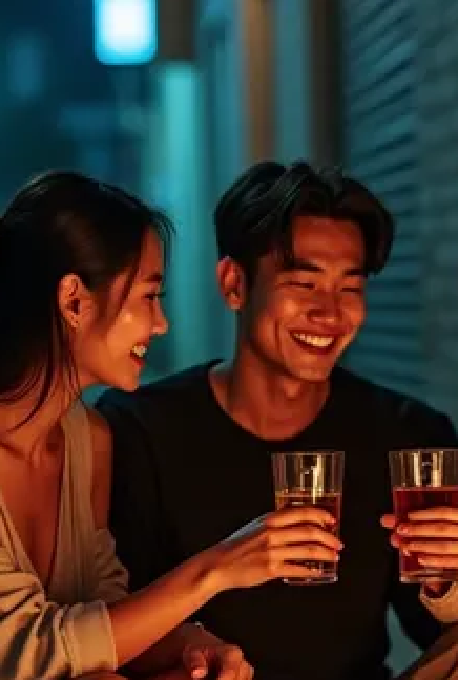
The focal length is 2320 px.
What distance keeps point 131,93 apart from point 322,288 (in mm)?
38392

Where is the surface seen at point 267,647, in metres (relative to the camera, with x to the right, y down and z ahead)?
(0.07, 0.59, 4.44)

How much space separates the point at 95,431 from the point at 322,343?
465 mm

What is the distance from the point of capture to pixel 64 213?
13.4 feet

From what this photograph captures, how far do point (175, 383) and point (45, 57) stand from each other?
137 feet

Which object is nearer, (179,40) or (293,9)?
(293,9)

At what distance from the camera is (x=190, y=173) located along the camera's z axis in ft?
81.0

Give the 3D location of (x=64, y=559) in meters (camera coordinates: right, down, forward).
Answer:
(-0.30, 0.39, 4.15)

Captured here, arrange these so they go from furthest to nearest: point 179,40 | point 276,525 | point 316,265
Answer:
point 179,40 > point 316,265 > point 276,525

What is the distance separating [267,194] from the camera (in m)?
4.45

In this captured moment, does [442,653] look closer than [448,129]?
Yes

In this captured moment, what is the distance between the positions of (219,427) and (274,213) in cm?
43

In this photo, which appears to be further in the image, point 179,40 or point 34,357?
point 179,40

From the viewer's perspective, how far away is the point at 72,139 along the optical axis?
48.5 meters

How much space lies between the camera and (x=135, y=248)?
13.5 feet

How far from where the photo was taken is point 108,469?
440cm

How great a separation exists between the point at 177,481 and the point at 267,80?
13254 millimetres

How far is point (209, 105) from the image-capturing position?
22422 millimetres

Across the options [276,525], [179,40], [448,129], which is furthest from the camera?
[179,40]

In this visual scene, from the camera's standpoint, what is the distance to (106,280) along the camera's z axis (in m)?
4.08

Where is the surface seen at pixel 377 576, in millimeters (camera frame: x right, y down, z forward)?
(290, 463, 4516)

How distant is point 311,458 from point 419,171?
6.73 m

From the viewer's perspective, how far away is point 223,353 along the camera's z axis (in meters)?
19.8
